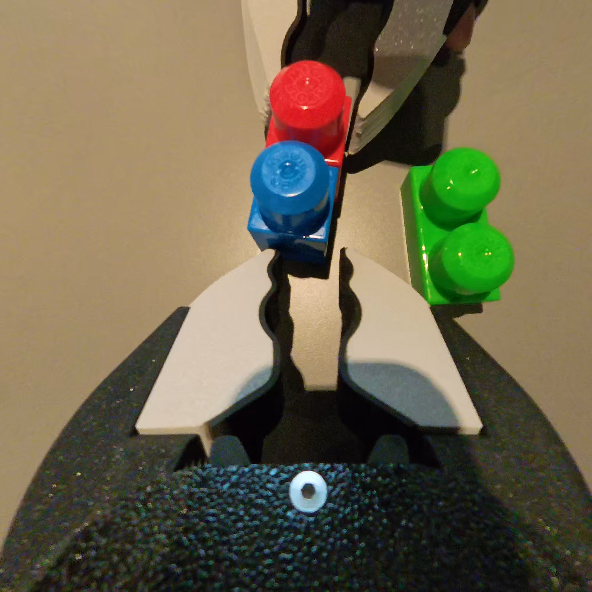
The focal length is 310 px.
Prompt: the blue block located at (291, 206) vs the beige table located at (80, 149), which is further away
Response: beige table

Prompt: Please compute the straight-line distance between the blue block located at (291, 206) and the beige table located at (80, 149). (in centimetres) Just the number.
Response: 14.3

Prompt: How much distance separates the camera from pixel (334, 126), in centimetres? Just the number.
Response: 11.0

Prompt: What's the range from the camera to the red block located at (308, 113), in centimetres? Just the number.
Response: 10.3

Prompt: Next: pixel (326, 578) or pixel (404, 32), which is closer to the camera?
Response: pixel (326, 578)

